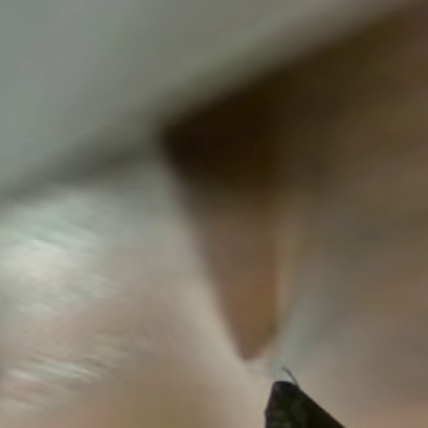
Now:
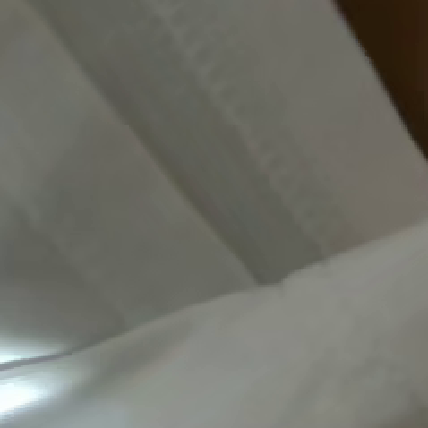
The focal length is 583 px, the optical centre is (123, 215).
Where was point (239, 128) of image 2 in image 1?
out of view
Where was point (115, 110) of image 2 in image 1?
out of view
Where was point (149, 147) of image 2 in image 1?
out of view
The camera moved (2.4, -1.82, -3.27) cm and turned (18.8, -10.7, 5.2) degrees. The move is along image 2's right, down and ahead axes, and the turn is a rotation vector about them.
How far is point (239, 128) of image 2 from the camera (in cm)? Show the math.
Same point in image 1: out of view, so can't triangulate
Estimated depth ≈ 7.7 cm
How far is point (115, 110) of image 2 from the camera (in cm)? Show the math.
Same point in image 1: out of view, so can't triangulate
Estimated depth ≈ 7.6 cm
